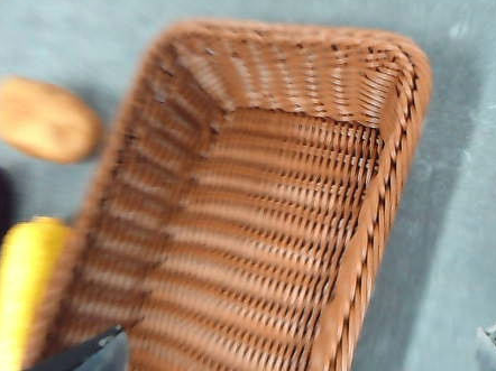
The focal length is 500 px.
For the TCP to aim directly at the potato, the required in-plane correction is 18.7 cm left and 2.8 cm up.
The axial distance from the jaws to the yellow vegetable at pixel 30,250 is 19.8 cm.
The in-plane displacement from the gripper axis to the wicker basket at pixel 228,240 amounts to 5.5 cm left and 4.5 cm down.
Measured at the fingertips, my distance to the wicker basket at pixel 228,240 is 20.7 cm.
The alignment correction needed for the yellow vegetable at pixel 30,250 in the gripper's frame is 18.6 cm left and 5.4 cm down.
